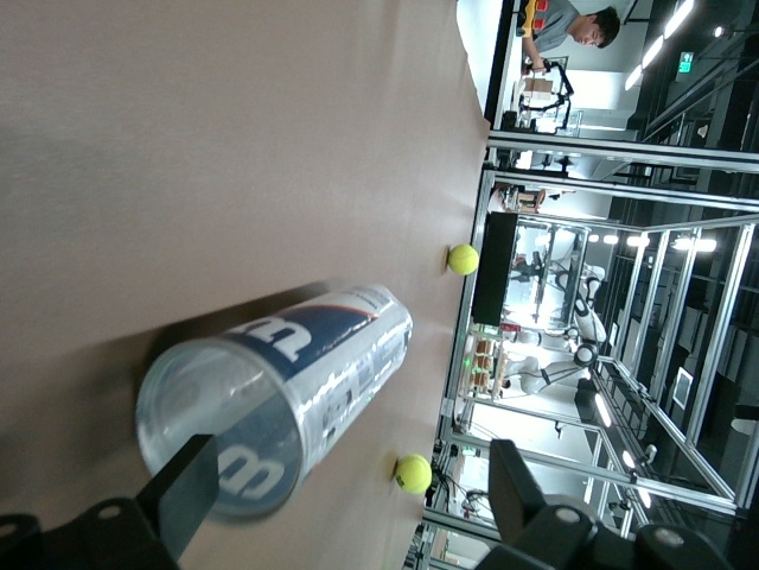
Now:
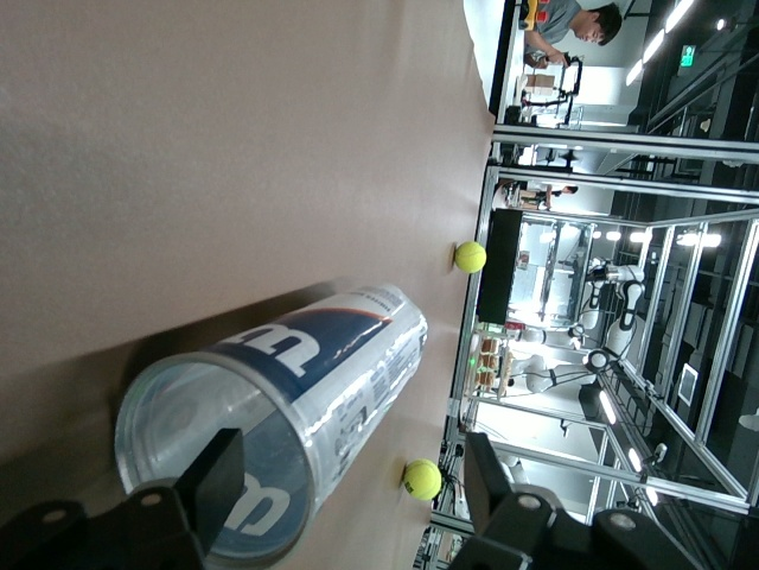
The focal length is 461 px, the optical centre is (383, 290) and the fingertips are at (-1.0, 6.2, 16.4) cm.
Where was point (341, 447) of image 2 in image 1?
[328, 422]
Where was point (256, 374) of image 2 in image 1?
[258, 357]
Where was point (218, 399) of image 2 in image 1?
[222, 382]
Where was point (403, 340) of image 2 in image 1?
[389, 334]
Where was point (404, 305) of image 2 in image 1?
[392, 304]
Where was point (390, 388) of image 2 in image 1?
[375, 378]
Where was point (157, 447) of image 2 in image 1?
[169, 420]
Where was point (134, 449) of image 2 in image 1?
[152, 421]
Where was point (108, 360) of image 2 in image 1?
[133, 344]
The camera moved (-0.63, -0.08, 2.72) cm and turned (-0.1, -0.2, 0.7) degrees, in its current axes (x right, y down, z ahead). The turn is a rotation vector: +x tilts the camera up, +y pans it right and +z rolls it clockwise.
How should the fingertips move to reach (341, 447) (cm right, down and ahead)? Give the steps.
Match in image 1: (328, 422)
Lens distortion: small
With the camera's turn undone = (328, 422) rotated by (0.1, 0.2, -0.7) degrees = (331, 422)
Disparity in y = 422 − 447 = -25 px
Pixels from centre = 422 − 290 = 132 px
Depth = (focal length × move down − pixels from centre × move ahead) / disparity = (461 × (-0.08) − 132 × 2.72) / (-25) = (-36.88 − 359.04) / (-25) = -395.92 / (-25) = 15.8 cm
Right of the camera = (x − centre x) × depth / focal length = (341 − 383) × 15.8 / 461 = -1.4 cm
Down from the camera = (y − centre y) × depth / focal length = (447 − 290) × 15.8 / 461 = 5.4 cm
Offset = (right, down, depth) − fingertips = (-1.4, 5.4, 15.8) − (-1.0, 6.2, 16.4) = (-0.4, -0.8, -0.6) cm
Between the fingers? yes
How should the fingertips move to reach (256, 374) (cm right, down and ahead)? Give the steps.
Match in image 1: (258, 357)
Lens distortion: small
With the camera's turn undone = (258, 357) rotated by (0.1, 0.2, -0.7) degrees = (261, 358)
Disparity in y = 358 − 374 = -16 px
Pixels from centre = 358 − 290 = 68 px
Depth = (focal length × move down − pixels from centre × move ahead) / disparity = (461 × (-0.08) − 68 × 2.72) / (-16) = (-36.88 − 184.96) / (-16) = -221.84 / (-16) = 13.9 cm
Right of the camera = (x − centre x) × depth / focal length = (256 − 383) × 13.9 / 461 = -3.8 cm
Down from the camera = (y − centre y) × depth / focal length = (374 − 290) × 13.9 / 461 = 2.5 cm
Offset = (right, down, depth) − fingertips = (-3.8, 2.5, 13.9) − (-1.0, 6.2, 16.4) = (-2.8, -3.7, -2.5) cm
Between the fingers? no
